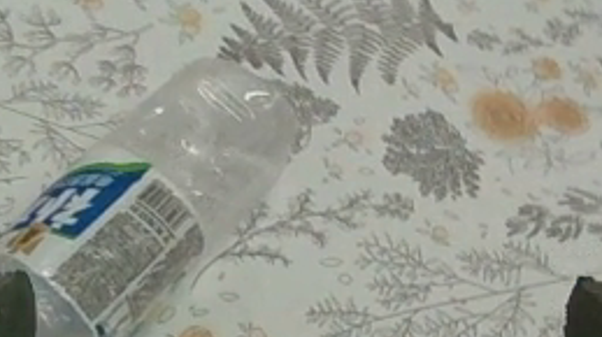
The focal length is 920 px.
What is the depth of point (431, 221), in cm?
48.3
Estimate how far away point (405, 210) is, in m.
0.483
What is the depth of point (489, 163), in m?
0.516
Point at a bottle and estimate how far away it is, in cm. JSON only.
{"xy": [159, 194], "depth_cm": 37.7}
